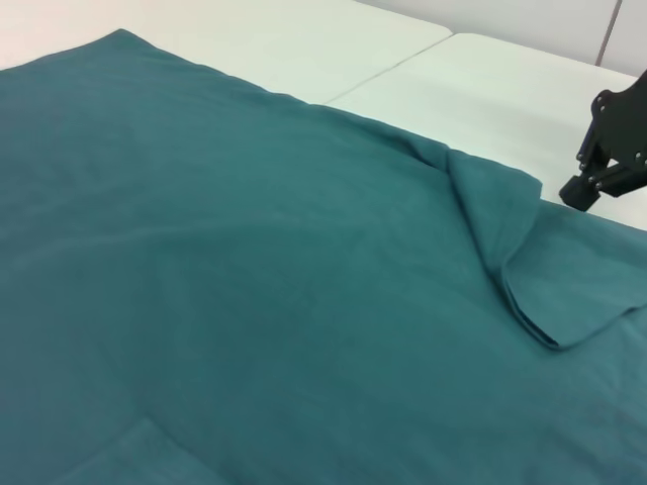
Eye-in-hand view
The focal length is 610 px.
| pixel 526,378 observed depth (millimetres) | 340 |
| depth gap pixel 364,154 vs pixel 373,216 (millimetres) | 75 |
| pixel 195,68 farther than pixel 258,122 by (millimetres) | 93 |
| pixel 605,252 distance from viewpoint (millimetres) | 433 |
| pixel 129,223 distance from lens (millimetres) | 434 |
